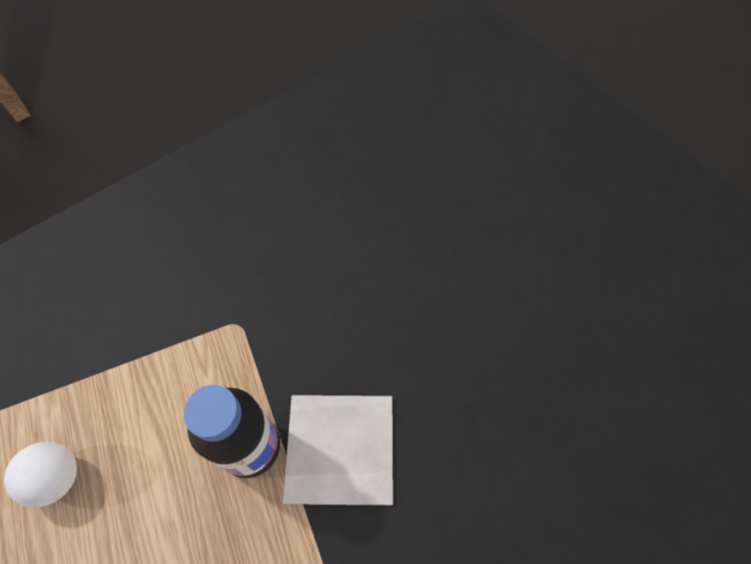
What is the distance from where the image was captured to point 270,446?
1.214ft

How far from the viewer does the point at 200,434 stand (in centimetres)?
29.8

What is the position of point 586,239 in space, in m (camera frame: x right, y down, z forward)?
(0.193, -0.039, 0.488)

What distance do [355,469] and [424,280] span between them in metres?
0.168

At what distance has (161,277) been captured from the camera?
0.469m

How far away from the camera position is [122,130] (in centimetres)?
157.4

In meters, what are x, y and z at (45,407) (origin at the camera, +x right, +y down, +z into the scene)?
(-0.256, 0.097, 0.415)

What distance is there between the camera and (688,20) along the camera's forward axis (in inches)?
71.05

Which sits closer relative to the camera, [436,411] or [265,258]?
[436,411]

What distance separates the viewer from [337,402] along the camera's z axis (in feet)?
1.360

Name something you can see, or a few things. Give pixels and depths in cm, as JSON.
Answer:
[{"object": "tile", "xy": [339, 451], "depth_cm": 39.8}]

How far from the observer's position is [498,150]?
535 millimetres

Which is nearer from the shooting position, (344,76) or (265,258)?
(265,258)

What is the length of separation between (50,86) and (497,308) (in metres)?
1.754

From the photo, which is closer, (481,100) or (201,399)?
(201,399)

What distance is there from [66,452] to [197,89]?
1499mm

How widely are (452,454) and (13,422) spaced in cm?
33.7

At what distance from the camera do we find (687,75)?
168.6cm
